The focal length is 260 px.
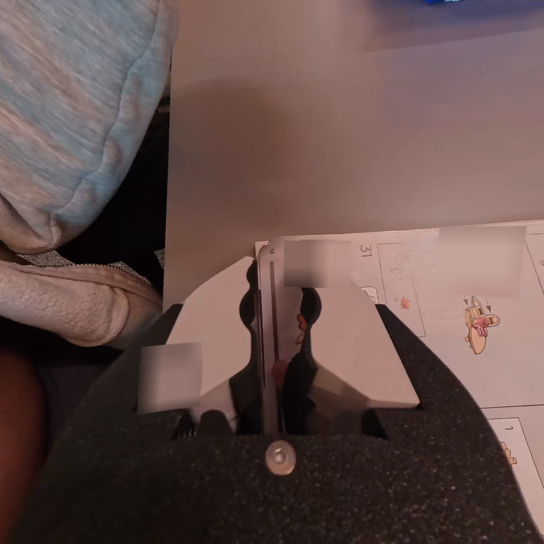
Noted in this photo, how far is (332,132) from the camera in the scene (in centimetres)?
18.3

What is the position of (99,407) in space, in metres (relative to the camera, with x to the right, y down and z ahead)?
(-0.041, 0.032, 0.062)

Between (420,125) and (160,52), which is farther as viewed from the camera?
(420,125)

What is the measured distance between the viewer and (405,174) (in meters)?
0.168

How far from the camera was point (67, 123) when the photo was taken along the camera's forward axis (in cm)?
13.2

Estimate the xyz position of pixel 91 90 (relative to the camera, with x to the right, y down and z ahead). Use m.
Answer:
(-0.083, -0.084, 0.127)

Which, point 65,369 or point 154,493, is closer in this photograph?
point 154,493

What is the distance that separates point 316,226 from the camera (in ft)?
0.525

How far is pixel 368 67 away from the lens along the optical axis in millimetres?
201

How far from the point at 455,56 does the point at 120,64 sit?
0.236m

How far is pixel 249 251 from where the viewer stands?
158 millimetres

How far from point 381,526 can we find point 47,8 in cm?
19.0

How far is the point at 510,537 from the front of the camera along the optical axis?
0.040 m

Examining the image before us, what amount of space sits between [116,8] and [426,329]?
0.203 metres

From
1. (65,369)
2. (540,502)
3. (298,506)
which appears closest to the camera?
(298,506)

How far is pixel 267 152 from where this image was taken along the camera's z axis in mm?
181

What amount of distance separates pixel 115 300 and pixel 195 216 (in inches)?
3.76

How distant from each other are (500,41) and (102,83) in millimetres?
286

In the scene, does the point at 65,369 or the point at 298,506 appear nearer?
the point at 298,506

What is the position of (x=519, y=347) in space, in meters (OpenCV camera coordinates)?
(0.129, 0.040, 0.127)

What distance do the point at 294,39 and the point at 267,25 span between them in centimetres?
3.0

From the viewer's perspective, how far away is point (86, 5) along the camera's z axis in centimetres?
10.9

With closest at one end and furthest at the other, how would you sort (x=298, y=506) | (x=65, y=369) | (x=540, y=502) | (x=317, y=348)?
1. (x=298, y=506)
2. (x=317, y=348)
3. (x=540, y=502)
4. (x=65, y=369)
